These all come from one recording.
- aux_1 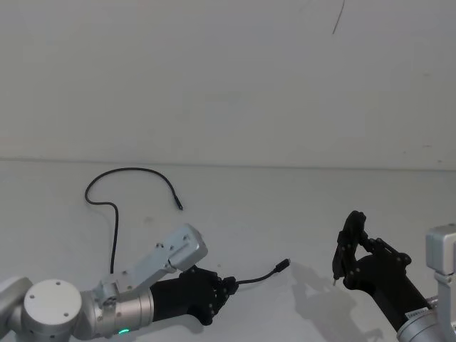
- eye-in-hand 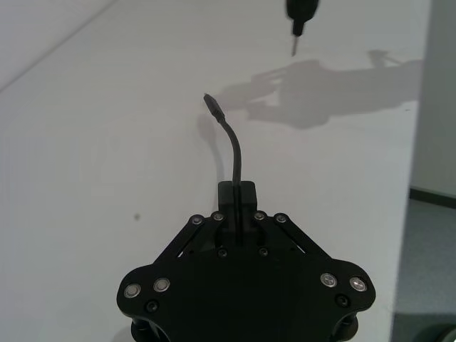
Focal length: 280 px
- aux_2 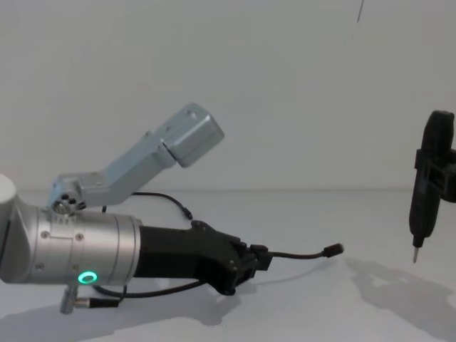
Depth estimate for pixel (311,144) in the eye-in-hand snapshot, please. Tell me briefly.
24.1 cm, roughly.
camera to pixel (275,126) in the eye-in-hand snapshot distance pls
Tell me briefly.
It's roughly 26.3 cm from the lens.
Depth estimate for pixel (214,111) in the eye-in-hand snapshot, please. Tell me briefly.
Roughly 28.0 cm from the viewpoint.
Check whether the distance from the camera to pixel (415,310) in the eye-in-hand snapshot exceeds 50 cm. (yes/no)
Yes
